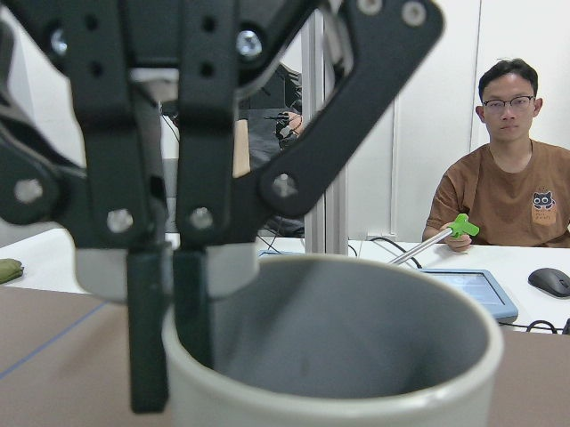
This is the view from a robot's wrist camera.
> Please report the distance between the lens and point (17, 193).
about 8.8 cm
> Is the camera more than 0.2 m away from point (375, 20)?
no
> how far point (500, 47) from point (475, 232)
about 147.0 cm
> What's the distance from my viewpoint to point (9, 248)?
about 139.5 cm
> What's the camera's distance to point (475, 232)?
about 118.8 cm
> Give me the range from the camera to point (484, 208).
about 143.2 cm
